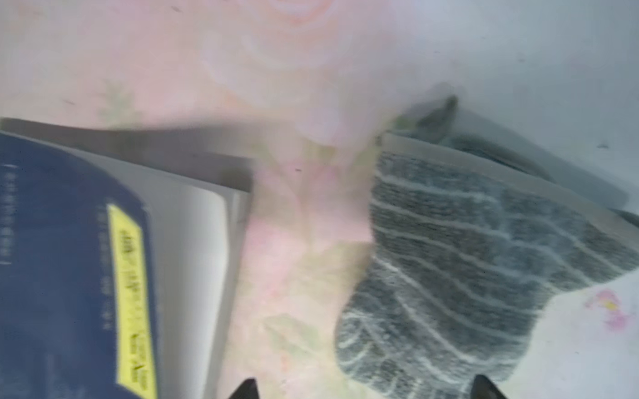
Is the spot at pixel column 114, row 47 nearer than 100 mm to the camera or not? no
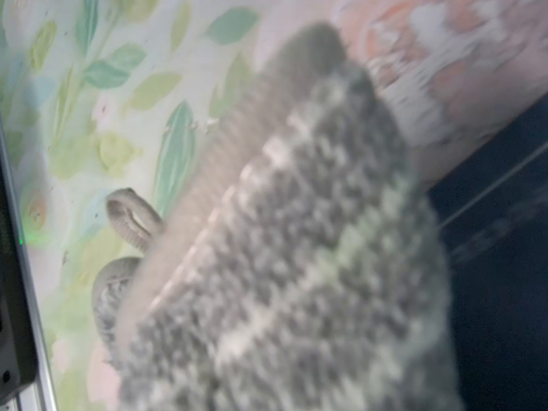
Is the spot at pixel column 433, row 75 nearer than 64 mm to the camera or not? no
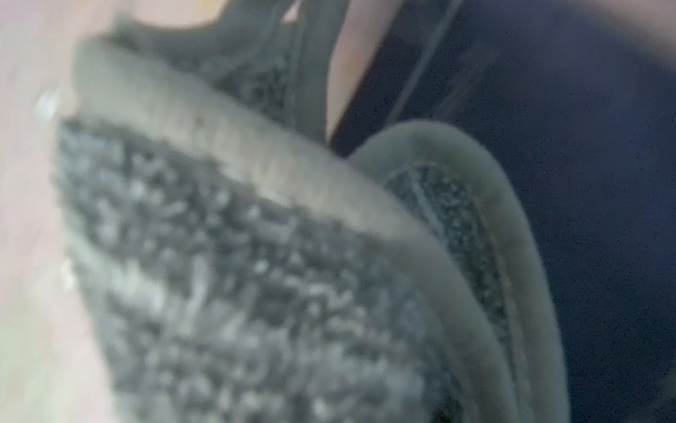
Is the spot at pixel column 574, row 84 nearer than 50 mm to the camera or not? no
